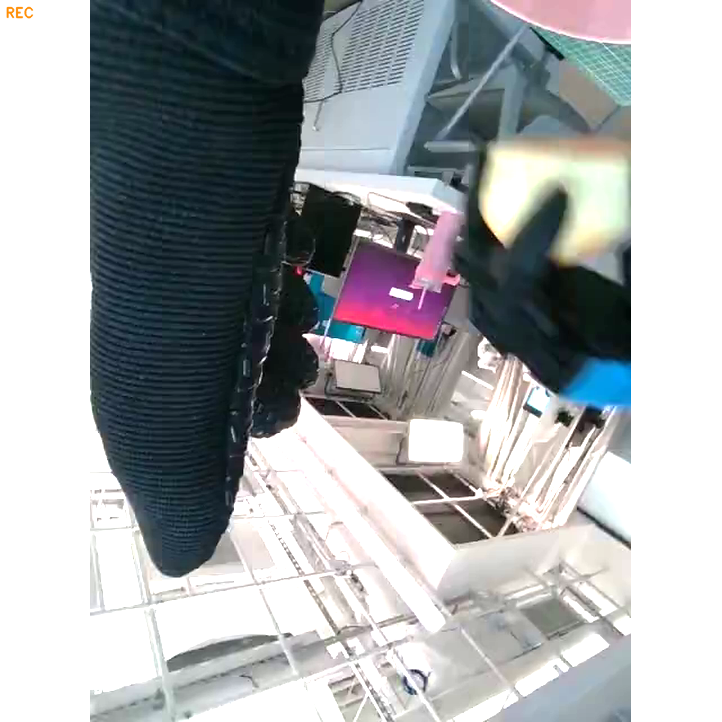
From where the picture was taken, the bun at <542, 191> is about 184 millimeters away.
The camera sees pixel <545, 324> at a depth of 196 millimeters.
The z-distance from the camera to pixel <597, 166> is 173 millimeters.
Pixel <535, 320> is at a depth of 197 millimeters.
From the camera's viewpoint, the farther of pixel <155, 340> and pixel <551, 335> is pixel <551, 335>.
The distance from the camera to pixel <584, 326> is 196 millimeters.
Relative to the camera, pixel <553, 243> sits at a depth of 184 millimeters.
